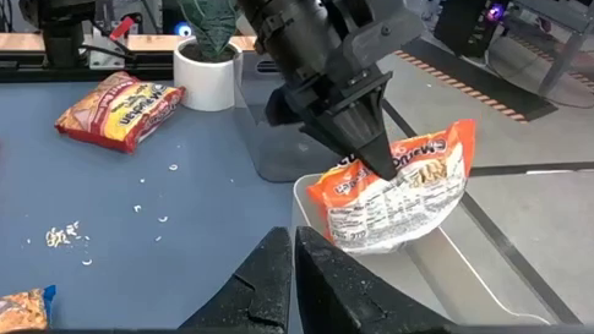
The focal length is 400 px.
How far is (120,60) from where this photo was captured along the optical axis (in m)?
0.617

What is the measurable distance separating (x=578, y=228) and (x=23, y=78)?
212.7 centimetres

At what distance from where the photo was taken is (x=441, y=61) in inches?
124.54

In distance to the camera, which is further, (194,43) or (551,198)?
(551,198)

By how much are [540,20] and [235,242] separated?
3914mm

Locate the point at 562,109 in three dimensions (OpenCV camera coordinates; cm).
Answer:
(176.1, -37.9, 281.8)

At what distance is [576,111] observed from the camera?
2.815 m

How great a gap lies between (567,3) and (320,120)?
3389 millimetres

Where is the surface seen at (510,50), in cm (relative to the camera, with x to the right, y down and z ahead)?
(172.7, -94.4, 343.5)

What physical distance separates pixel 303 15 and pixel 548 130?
2.714 metres

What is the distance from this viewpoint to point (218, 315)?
60 mm

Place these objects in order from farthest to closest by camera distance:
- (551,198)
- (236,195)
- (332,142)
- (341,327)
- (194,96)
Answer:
1. (551,198)
2. (194,96)
3. (236,195)
4. (332,142)
5. (341,327)

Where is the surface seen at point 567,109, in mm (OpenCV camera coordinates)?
(1799, -381, 2829)

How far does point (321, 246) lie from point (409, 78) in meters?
2.909

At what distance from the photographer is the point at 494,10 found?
10.412 ft

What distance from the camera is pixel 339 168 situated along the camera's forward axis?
31.2 centimetres

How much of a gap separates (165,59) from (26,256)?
0.417 meters

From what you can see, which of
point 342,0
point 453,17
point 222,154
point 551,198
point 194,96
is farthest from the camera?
point 453,17

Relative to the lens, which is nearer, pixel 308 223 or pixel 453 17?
pixel 308 223

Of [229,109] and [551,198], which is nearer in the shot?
[229,109]

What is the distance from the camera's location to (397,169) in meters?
0.317

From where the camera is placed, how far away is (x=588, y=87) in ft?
10.504

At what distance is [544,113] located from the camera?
2.721 meters
